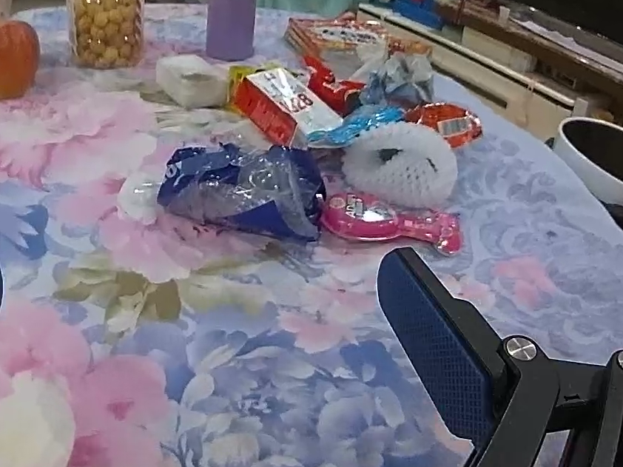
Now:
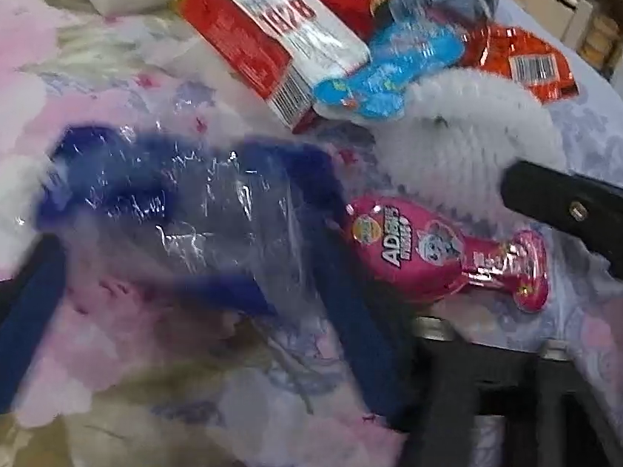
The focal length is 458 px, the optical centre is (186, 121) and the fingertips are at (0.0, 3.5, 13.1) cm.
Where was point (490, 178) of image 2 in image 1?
[412, 179]
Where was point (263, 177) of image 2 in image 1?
[280, 162]
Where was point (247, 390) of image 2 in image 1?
[273, 270]
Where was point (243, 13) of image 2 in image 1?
[271, 101]
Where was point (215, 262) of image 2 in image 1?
[257, 201]
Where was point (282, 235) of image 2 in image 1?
[289, 188]
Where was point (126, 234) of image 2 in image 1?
[213, 189]
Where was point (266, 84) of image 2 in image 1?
[284, 141]
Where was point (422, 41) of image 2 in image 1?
[375, 112]
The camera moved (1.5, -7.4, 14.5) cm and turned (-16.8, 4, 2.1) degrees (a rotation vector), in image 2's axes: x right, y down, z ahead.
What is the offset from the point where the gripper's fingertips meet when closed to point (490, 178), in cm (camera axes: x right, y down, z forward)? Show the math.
Match in image 1: (412, 179)
Lens distortion: large, but it mostly cancels out here
Without the rotation = (412, 179) rotated by (16.8, -4, -2.1) degrees = (375, 36)
Parallax in y = 36 - 178 = -142 px
Pixels from centre = 36 - 121 = -85 px
Depth = (focal length · move down - pixels from centre · move ahead) / parallax = (458 · (-7.4) - (-85) · 14.5) / (-142) = (-3389.2 - (-1232.5)) / (-142) = -2156.7 / (-142) = 15.2 cm
Right of the camera ≈ 12.1 cm
Down from the camera ≈ 2.3 cm
Offset = (right, down, depth) - fingertips = (12.1, 2.3, 15.2) - (0.0, 3.5, 13.1) = (12.1, -1.2, 2.1) cm
Between the fingers? no
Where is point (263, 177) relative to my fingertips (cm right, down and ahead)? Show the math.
Match in image 1: (280, 162)
Lens distortion: small
Without the rotation = (280, 162) rotated by (16.8, -4, -2.1) degrees = (247, 24)
Parallax in y = 24 - 177 = -153 px
Pixels from centre = 24 - 121 = -97 px
Depth = (focal length · move down - pixels from centre · move ahead) / parallax = (458 · (-7.4) - (-97) · 14.5) / (-153) = (-3389.2 - (-1406.5)) / (-153) = -1982.7 / (-153) = 13.0 cm
Right of the camera = (x - centre x) · depth / focal length = (263 - 186) · 13.0 / 458 = 2.2 cm
Down from the camera = (y - centre y) · depth / focal length = (177 - 121) · 13.0 / 458 = 1.6 cm
Offset = (right, down, depth) - fingertips = (2.2, 1.6, 13.0) - (0.0, 3.5, 13.1) = (2.2, -1.9, -0.1) cm
Between the fingers? no
